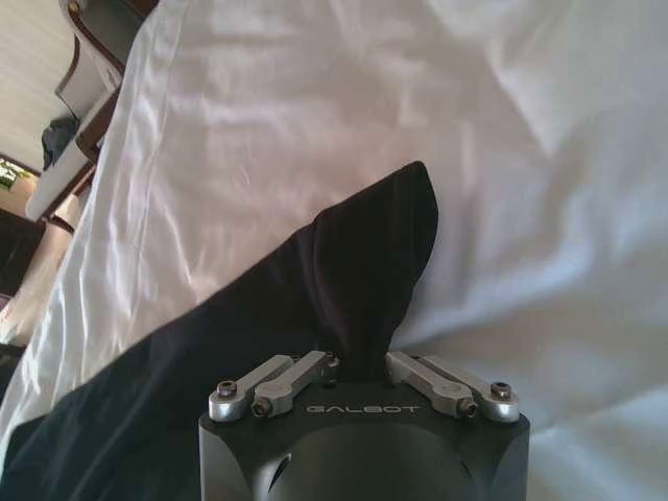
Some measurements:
Query: What is the distance between the camera and the black cloth located at <355, 282> in millimetres? A rough figure will do.
Result: About 211mm.
Query: Next, the distance between the spot at pixel <46, 24> and the black cloth located at <355, 282>. Answer in millimetres. A rough figure will do.
Result: About 3891mm.
Query: What's the distance from my viewpoint to the spot at pixel <587, 218> in millimetres? A rough figure will do.
Result: About 177mm.
Query: Is the spot at pixel <498, 273> out past 130mm from the camera? Yes or no?
Result: Yes.
Query: The spot at pixel <293, 66> is how far from the camera in millimetres? A rough figure will do.
Result: About 434mm.
Query: Camera distance of the spot at pixel <46, 24> in millimetres? A rough figure will do.
Result: About 3001mm.
Query: I'm trying to figure out how much farther back the spot at pixel <49, 349> is than the spot at pixel <165, 254>. Any idea in millimetres? A rough figure will do.
Result: About 113mm.
